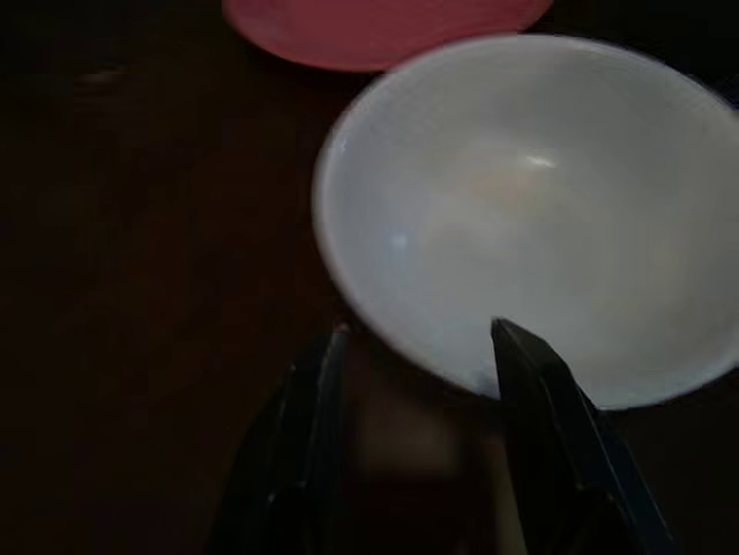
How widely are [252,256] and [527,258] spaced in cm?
11.0

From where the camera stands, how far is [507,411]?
95 millimetres

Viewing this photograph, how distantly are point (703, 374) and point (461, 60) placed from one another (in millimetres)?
134

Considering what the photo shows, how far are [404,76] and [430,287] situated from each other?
80 millimetres

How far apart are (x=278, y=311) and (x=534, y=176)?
0.117 meters

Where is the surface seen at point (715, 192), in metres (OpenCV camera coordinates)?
(0.116, -0.028, 0.161)

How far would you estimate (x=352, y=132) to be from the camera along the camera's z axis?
0.174 m

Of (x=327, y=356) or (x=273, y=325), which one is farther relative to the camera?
(x=273, y=325)

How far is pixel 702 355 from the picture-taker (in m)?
0.129

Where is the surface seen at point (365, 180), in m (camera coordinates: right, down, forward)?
(-0.004, -0.035, 0.178)

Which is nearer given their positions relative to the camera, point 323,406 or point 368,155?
point 323,406

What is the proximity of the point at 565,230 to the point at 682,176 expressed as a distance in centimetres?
4.3

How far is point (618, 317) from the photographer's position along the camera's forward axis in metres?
0.161

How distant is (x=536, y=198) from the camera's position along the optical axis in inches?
7.55

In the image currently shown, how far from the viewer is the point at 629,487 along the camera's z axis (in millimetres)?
64

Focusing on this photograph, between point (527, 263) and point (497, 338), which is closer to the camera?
point (497, 338)

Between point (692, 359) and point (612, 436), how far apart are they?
0.258 feet

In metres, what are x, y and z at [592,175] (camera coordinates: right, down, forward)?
(0.087, -0.039, 0.190)

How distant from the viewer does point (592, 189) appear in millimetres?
189

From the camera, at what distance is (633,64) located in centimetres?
17.2

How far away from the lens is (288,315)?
18.0cm
